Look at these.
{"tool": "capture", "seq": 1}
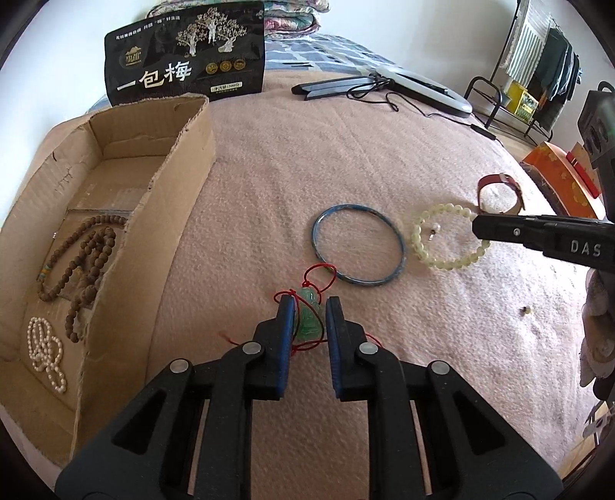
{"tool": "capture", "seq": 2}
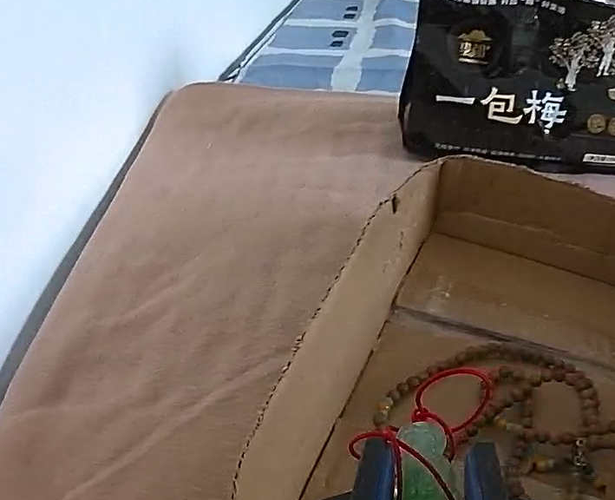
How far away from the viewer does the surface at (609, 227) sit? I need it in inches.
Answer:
about 11.6 inches
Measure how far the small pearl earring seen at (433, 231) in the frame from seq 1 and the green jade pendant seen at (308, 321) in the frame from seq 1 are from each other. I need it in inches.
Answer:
about 5.1 inches
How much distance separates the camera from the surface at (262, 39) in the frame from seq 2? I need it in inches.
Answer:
about 30.9 inches
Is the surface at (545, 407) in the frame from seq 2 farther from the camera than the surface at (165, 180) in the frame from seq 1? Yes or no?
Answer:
yes
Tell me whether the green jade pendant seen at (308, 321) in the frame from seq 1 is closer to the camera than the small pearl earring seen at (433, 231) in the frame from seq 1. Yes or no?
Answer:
yes
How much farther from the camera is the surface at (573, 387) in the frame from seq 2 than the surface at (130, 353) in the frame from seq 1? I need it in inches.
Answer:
6.7 inches
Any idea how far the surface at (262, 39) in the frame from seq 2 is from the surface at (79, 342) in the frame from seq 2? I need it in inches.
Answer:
about 24.1 inches
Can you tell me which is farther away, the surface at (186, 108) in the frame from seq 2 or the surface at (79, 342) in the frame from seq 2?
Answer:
the surface at (186, 108) in the frame from seq 2
